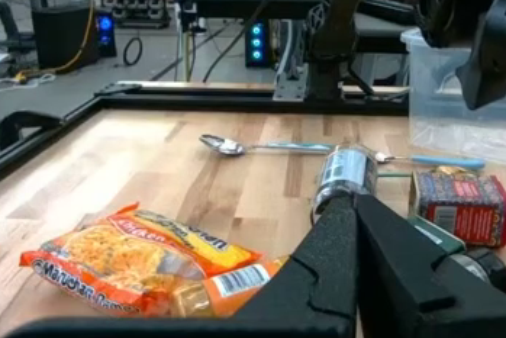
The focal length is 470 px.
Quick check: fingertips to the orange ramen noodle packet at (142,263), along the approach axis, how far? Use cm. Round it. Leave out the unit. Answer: 18
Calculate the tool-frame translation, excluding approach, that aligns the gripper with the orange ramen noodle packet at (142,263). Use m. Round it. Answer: 0.13 left, 0.14 down
